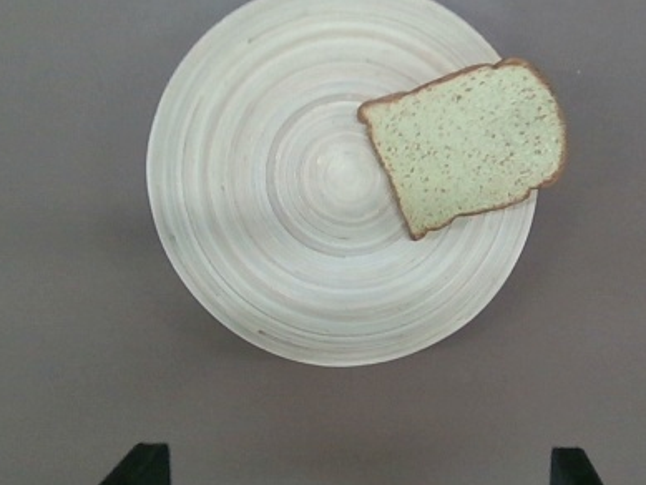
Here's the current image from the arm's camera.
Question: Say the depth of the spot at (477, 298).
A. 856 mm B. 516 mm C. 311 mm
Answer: B.

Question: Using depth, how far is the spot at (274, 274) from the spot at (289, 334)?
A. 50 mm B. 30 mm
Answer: A.

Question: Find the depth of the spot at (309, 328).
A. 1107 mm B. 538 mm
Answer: B.

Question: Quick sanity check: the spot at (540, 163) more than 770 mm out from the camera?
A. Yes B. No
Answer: B.

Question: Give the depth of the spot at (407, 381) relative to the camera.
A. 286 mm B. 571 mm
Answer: B.

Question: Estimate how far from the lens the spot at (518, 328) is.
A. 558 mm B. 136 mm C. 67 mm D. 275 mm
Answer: A.

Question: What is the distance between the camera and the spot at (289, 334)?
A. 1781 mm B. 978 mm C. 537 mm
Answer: C.

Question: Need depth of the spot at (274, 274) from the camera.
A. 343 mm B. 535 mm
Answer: B.

